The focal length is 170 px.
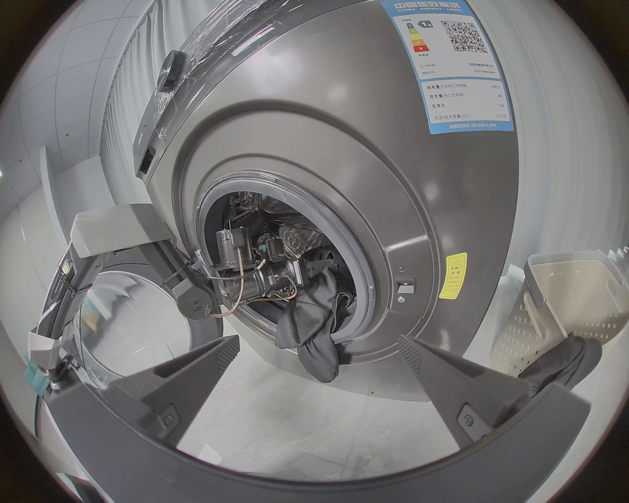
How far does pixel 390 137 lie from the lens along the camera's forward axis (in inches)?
3.92

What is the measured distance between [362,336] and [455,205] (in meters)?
0.225

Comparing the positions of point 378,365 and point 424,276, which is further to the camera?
point 378,365

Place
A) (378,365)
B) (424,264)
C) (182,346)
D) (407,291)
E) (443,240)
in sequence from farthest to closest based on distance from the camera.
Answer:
(182,346)
(378,365)
(407,291)
(424,264)
(443,240)

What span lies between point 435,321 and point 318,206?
0.189 meters

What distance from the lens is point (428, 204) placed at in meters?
0.114

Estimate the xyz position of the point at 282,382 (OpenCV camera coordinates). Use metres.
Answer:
(-0.119, 0.483, 0.519)

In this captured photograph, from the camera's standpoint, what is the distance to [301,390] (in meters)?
0.478

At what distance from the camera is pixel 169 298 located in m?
0.288

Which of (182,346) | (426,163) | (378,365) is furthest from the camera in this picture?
(182,346)

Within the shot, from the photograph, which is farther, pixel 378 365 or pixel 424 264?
pixel 378 365

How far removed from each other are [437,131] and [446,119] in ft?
0.036

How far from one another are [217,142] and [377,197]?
0.617 ft

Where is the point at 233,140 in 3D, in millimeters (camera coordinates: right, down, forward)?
(-89, -120, 154)

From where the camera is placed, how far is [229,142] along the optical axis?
0.157 m

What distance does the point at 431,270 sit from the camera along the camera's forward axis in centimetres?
14.2

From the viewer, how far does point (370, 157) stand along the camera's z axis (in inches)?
4.55

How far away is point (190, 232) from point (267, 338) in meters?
0.316

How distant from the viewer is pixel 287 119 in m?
0.121

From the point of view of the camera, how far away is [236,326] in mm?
472

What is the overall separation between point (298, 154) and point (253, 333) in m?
0.459

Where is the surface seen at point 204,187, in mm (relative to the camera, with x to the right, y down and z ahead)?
(-163, -93, 214)

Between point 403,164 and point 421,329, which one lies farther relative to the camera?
point 421,329
